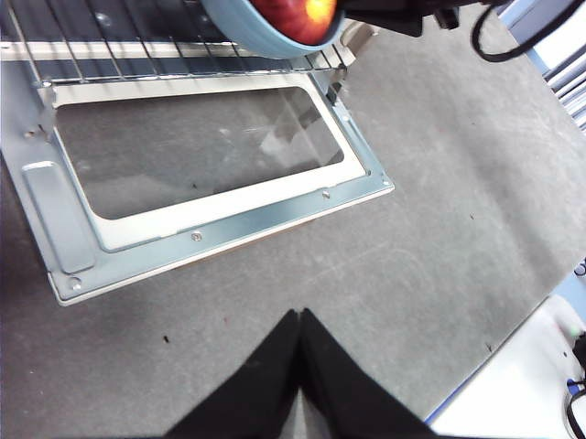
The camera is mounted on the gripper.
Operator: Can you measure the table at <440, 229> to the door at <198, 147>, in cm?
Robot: It comes to 29.0 cm.
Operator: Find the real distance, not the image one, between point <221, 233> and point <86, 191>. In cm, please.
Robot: They're about 10.3 cm apart.
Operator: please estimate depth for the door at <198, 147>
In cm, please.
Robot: Maybe 36.6 cm.
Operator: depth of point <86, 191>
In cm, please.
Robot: Approximately 29.9 cm.
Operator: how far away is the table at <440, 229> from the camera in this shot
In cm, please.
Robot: That's 48.5 cm.
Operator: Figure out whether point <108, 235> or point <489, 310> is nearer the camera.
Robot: Closer: point <108, 235>
